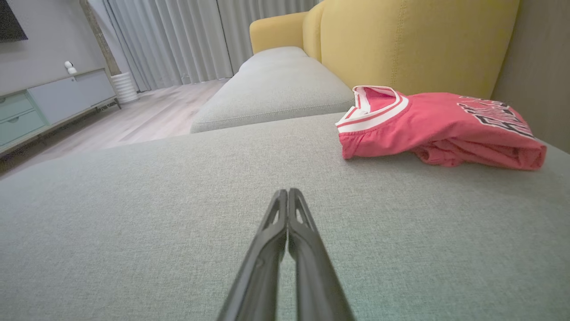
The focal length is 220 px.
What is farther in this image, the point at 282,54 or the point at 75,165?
the point at 282,54

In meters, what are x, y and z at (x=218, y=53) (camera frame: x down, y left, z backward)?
(-1.920, 1.026, -3.342)

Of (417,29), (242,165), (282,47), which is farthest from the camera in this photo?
(282,47)

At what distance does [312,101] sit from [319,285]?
0.657 metres

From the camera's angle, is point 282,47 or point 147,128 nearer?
point 147,128

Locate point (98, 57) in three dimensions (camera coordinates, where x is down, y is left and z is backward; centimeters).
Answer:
(-152.7, 236.4, -266.3)

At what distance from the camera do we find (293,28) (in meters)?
2.480

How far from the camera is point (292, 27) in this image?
2477 millimetres

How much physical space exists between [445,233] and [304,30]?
2501 millimetres

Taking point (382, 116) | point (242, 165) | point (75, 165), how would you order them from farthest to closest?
point (75, 165) > point (242, 165) > point (382, 116)

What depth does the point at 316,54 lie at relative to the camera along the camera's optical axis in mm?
1575

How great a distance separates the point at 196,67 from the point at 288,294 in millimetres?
3988

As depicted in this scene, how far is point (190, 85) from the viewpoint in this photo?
11.061 ft

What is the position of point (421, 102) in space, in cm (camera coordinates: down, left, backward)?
(-9.4, -16.8, -26.8)

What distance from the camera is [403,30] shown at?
0.494 metres

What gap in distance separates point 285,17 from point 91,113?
264.9 centimetres

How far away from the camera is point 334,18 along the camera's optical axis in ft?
3.366

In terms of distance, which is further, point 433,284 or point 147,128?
point 147,128

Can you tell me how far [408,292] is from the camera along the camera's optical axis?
0.155 meters

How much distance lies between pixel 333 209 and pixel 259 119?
1.682 ft

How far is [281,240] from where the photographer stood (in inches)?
3.07

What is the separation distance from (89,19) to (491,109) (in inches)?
154.62

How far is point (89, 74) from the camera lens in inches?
89.26
